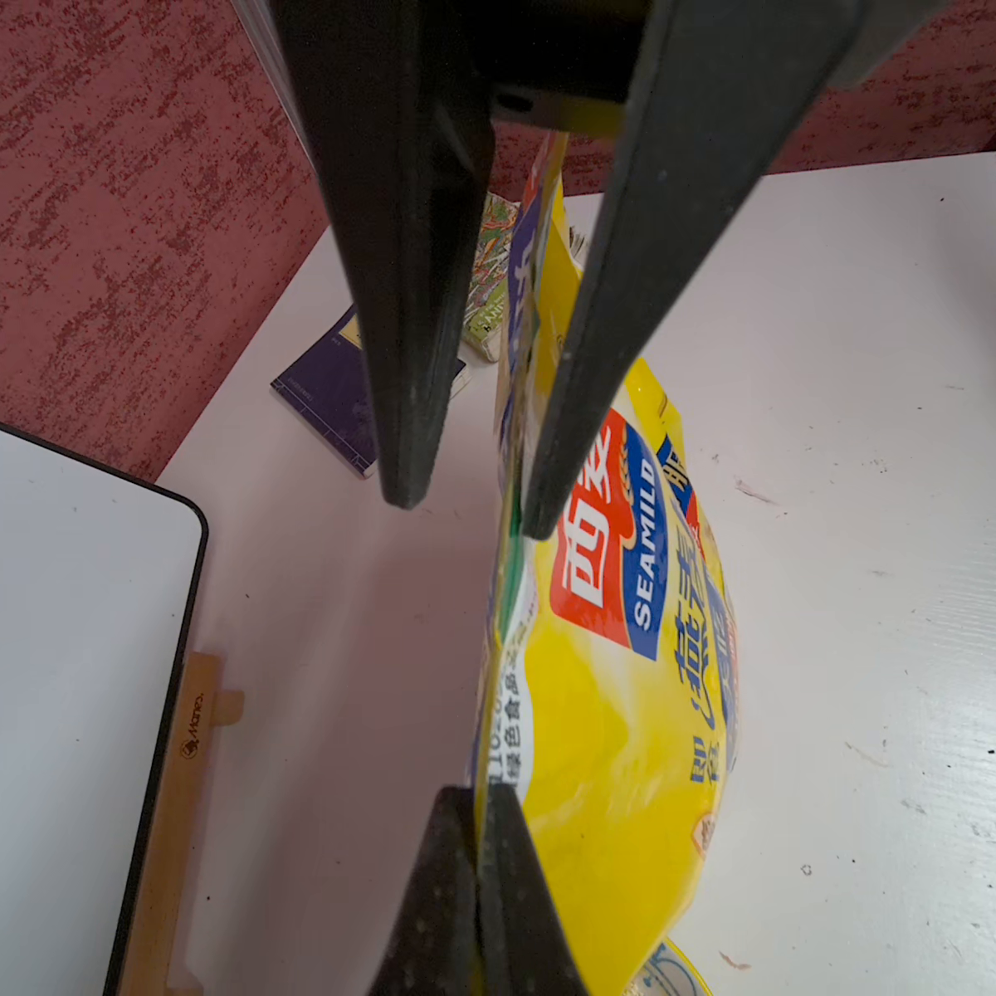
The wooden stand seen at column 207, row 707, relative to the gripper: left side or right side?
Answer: Left.
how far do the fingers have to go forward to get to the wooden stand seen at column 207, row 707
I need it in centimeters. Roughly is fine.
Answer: 20 cm.
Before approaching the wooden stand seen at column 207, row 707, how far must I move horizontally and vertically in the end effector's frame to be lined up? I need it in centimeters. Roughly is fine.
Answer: 17 cm to the left / 18 cm down.
